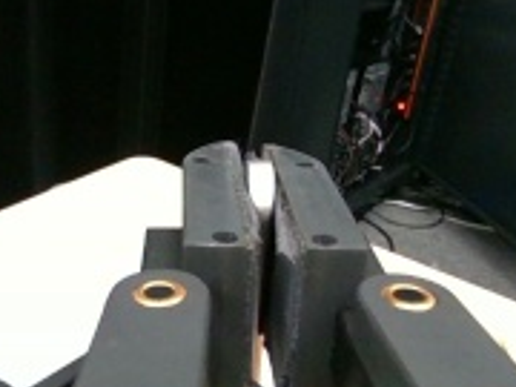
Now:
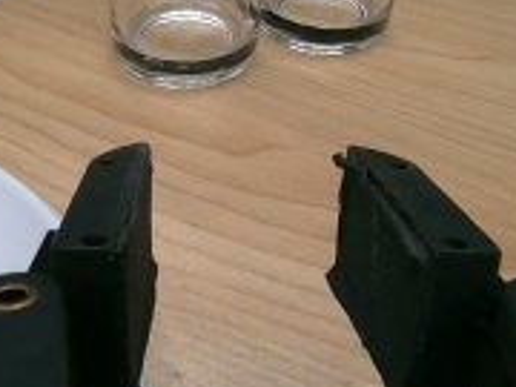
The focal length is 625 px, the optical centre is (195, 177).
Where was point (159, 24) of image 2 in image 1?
out of view
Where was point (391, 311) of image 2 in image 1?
on the gripper
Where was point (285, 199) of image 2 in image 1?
out of view
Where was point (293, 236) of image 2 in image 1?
out of view
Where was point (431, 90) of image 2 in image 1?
out of view
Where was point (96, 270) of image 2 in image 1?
on the gripper
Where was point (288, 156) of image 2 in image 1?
out of view
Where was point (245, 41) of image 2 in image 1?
out of view
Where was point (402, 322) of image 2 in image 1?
on the gripper
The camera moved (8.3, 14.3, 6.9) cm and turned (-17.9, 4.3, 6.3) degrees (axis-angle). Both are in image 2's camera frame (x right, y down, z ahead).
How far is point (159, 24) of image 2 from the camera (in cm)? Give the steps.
In image 1: out of view, so can't triangulate
Depth by eye ~ 21.6 cm
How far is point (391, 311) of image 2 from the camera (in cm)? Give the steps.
In image 1: it moves with the camera, so can't triangulate
Depth by eye ~ 8.3 cm
